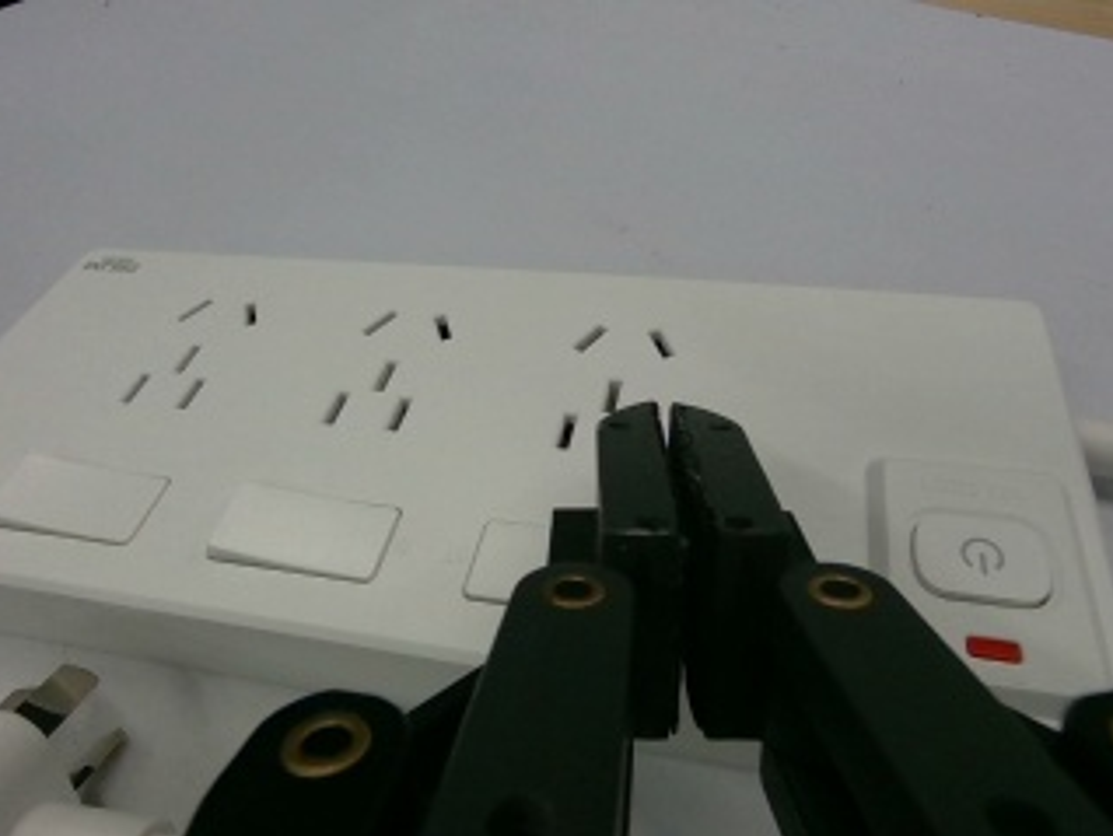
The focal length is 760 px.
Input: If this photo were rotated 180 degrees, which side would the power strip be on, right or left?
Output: Right.
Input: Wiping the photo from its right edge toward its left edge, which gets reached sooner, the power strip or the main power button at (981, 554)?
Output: The main power button.
